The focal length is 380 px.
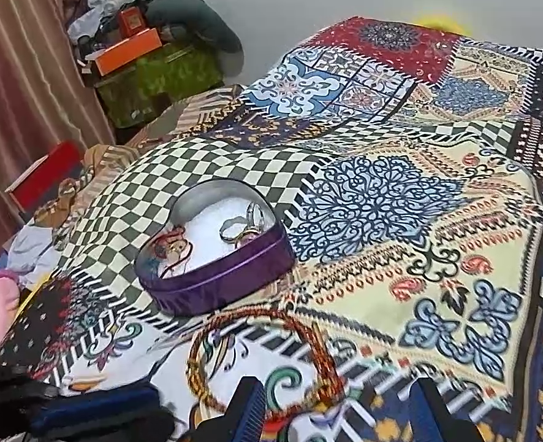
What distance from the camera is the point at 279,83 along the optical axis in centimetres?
53.3

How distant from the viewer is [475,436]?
2.78 inches

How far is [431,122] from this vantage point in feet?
1.466

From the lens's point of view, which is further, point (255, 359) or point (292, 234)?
point (292, 234)

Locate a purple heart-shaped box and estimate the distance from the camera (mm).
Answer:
(222, 282), 221 mm

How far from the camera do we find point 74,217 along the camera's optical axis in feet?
2.682

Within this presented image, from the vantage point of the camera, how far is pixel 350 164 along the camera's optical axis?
28.8 cm

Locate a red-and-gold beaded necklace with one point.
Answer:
(323, 356)

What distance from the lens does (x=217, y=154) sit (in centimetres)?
36.0

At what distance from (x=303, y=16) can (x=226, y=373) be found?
155.8 cm

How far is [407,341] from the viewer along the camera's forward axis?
14.9cm

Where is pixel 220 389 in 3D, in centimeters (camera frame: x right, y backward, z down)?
(-2.4, -15.1, 7.1)

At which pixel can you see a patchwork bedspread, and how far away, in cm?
(467, 233), 18.1 cm

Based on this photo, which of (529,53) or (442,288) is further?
(529,53)

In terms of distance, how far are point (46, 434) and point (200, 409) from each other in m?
0.069

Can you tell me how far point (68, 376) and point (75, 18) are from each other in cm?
210.4

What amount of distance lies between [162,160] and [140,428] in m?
0.294

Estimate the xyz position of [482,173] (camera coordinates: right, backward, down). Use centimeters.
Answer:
(15.4, -25.2, -4.2)

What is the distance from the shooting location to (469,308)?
0.156m

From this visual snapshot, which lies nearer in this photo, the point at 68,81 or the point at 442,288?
the point at 442,288
